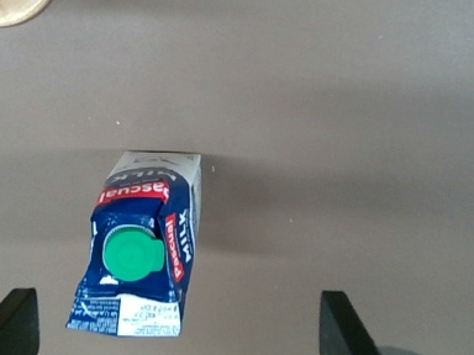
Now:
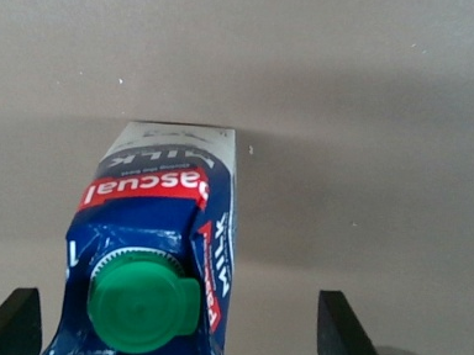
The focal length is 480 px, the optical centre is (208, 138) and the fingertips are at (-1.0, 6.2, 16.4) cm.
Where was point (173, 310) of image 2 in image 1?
[148, 257]
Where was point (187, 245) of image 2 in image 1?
[156, 223]
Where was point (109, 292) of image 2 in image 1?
[114, 248]
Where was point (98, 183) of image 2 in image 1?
[106, 190]
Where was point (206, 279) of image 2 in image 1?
[172, 247]
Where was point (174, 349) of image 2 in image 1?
[151, 279]
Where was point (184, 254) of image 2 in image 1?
[155, 227]
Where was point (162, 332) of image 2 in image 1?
[143, 269]
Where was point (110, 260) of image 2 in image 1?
[114, 231]
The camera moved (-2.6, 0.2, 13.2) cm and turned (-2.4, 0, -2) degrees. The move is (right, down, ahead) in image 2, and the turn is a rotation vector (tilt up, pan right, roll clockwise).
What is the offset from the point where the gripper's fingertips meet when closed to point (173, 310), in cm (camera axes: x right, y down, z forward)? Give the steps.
Match in image 1: (148, 257)
Lens distortion: small
With the camera's turn undone = (148, 257) rotated by (2.4, 0, 2) degrees = (145, 234)
Shift in y = 234 - 310 = -76 px
Pixels from centre = 234 - 138 = 96 px
Depth = (focal length × move down - pixels from centre × move ahead) / shift = (480 × 0.2 - 96 × 13.2) / (-76) = (96 - 1267.2) / (-76) = -1171.2 / (-76) = 15.4 cm
Right of the camera = (x - centre x) × depth / focal length = (173 - 208) × 15.4 / 480 = -1.1 cm
Down from the camera = (y - centre y) × depth / focal length = (310 - 138) × 15.4 / 480 = 5.5 cm
From the fingertips = (right, down, depth) - fingertips = (-1.1, 5.5, 15.4) - (-1.0, 6.2, 16.4) = (-0.1, -0.7, -1.0) cm
Between the fingers? yes
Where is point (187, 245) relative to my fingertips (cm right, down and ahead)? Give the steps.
Match in image 1: (156, 223)
Lens distortion: small
With the camera's turn undone = (156, 223) rotated by (2.4, 0, 2) degrees = (154, 201)
Shift in y = 201 - 245 = -44 px
Pixels from centre = 201 - 138 = 63 px
Depth = (focal length × move down - pixels from centre × move ahead) / shift = (480 × 0.2 - 63 × 13.2) / (-44) = (96 - 831.6) / (-44) = -735.6 / (-44) = 16.7 cm
Right of the camera = (x - centre x) × depth / focal length = (187 - 208) × 16.7 / 480 = -0.7 cm
Down from the camera = (y - centre y) × depth / focal length = (245 - 138) × 16.7 / 480 = 3.7 cm
From the fingertips = (right, down, depth) - fingertips = (-0.7, 3.7, 16.7) - (-1.0, 6.2, 16.4) = (0.3, -2.5, 0.3) cm
Between the fingers? no
